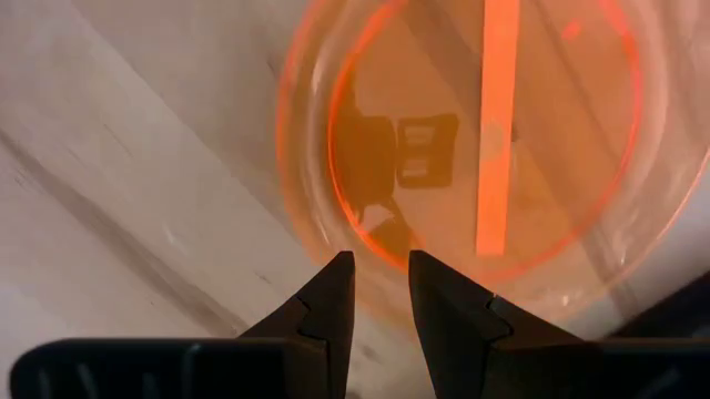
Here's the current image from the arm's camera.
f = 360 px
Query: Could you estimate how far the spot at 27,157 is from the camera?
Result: Around 4.9in.
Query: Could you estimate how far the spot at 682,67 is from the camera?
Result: Around 5.6in.
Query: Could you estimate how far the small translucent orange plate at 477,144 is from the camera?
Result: Around 5.6in.
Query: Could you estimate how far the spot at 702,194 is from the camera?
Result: Around 6.4in.
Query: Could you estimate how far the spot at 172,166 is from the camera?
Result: Around 5.1in.
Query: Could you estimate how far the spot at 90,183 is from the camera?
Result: Around 5.1in.
